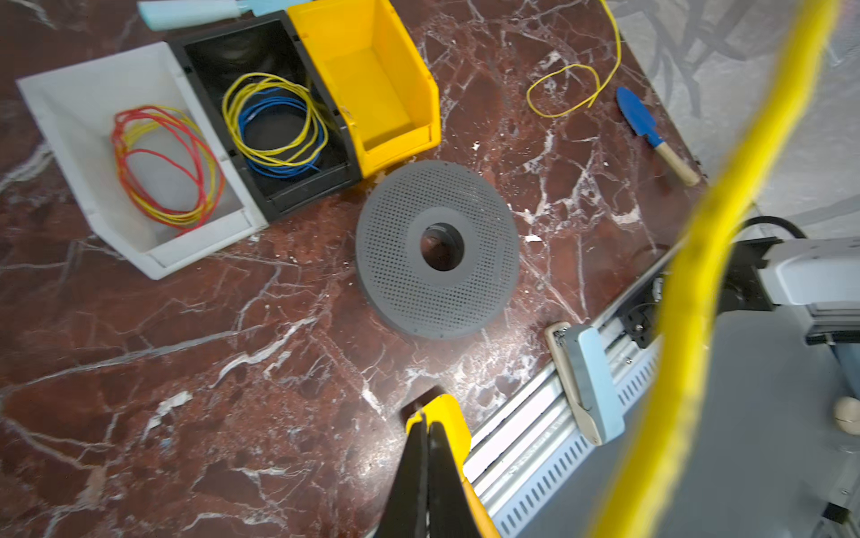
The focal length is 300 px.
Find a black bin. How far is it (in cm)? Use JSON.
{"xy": [252, 45], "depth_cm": 33.7}
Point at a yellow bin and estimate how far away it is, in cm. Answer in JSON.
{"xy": [359, 45], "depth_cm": 42.3}
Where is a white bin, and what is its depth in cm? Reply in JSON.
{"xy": [76, 97], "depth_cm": 28.6}
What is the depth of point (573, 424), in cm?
43.5
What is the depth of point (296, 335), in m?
0.36
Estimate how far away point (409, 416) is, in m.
0.38
